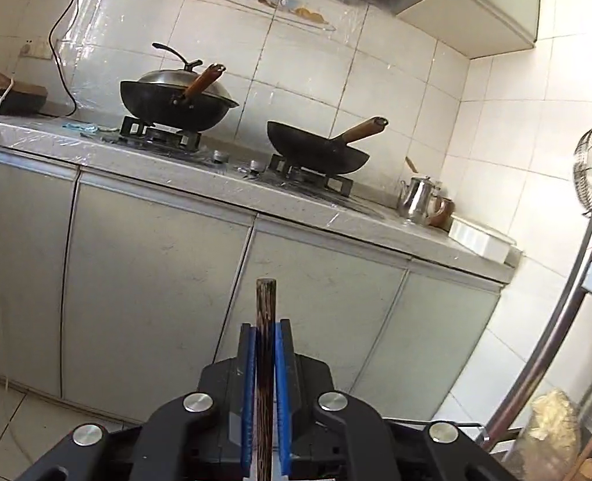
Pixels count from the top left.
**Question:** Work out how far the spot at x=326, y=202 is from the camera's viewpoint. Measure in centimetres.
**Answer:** 80.2

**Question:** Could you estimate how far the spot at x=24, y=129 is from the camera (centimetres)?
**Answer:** 56.6

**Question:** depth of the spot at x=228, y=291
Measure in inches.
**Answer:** 30.5

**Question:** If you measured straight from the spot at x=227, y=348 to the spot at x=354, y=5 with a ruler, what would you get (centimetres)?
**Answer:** 125.9

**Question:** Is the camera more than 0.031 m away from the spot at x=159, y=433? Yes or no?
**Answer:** Yes

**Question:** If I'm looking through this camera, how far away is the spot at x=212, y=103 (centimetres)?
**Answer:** 84.4

